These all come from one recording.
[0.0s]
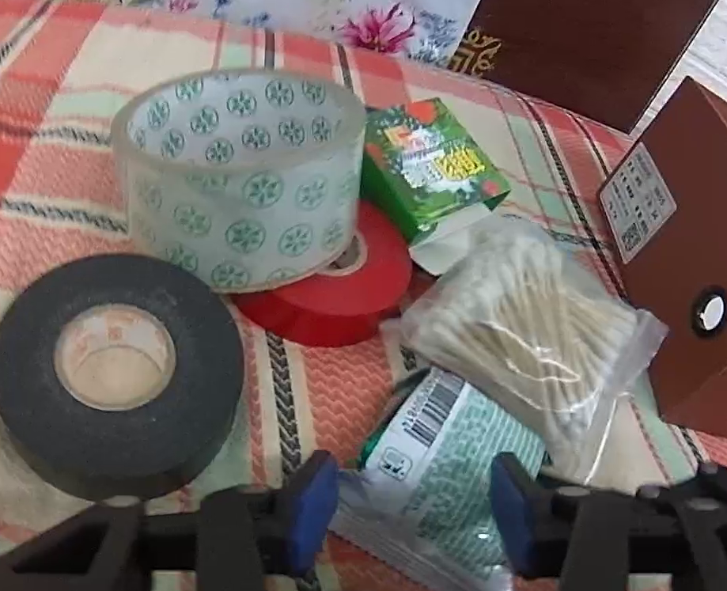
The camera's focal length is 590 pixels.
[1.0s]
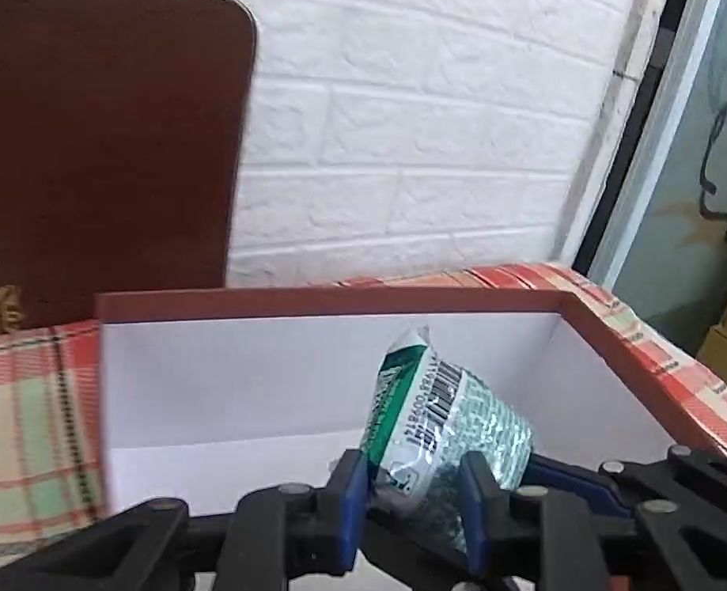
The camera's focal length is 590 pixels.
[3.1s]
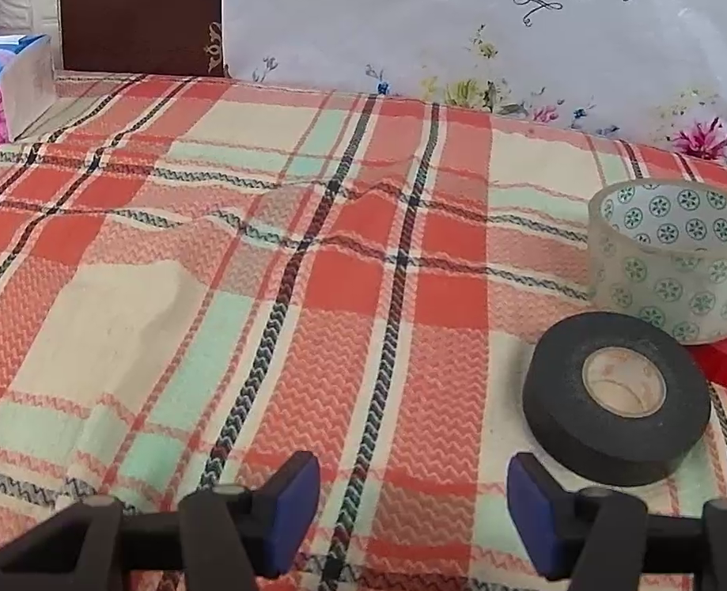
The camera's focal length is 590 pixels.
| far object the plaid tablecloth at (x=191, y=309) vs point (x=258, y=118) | point (x=258, y=118) |
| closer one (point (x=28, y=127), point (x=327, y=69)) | point (x=28, y=127) |
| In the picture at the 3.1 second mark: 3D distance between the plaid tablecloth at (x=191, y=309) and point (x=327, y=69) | 27.9 cm |
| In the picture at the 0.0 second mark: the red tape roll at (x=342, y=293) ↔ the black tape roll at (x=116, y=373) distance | 7.9 cm |
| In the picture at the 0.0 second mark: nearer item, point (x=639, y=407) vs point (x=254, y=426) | point (x=254, y=426) |
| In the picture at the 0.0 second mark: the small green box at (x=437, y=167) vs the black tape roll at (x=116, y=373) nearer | the black tape roll |
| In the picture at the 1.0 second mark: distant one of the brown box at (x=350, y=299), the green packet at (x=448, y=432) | the brown box |
